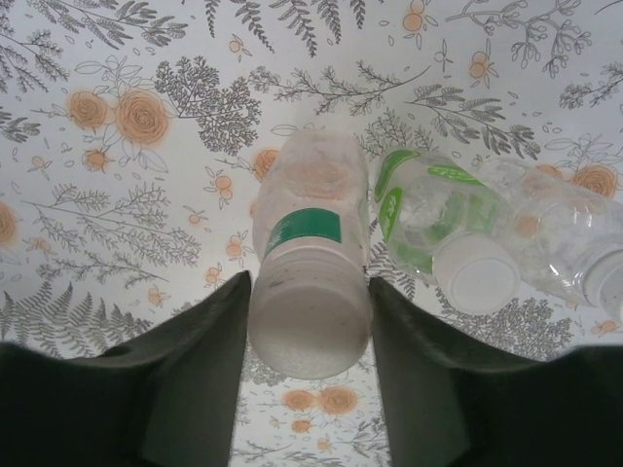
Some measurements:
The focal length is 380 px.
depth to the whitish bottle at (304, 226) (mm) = 150
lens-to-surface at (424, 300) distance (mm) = 350
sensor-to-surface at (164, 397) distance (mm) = 62
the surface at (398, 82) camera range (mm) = 278
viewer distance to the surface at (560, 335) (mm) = 361
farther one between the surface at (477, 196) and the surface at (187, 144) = surface at (187, 144)
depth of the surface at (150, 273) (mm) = 348
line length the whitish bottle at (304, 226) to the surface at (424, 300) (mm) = 235
